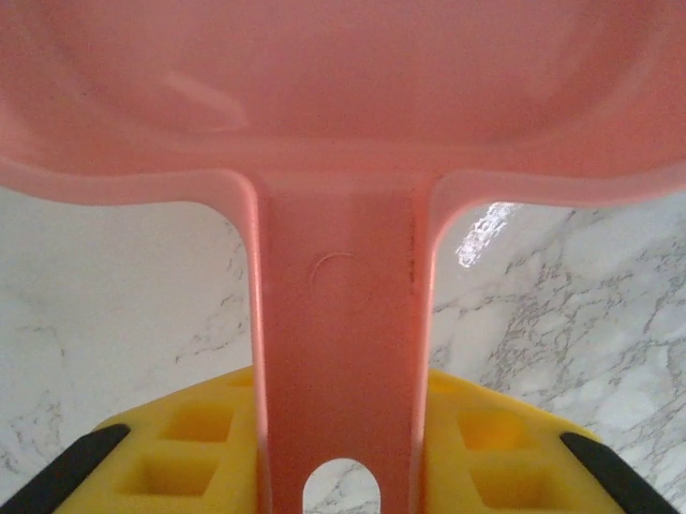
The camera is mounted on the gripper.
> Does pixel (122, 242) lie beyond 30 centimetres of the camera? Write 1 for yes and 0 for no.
0
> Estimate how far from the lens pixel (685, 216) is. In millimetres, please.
115 millimetres
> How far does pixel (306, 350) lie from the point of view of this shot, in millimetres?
62 millimetres
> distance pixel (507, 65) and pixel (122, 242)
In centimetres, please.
10.9 centimetres
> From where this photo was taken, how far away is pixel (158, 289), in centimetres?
12.7 centimetres
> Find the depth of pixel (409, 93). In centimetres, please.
9.0 centimetres
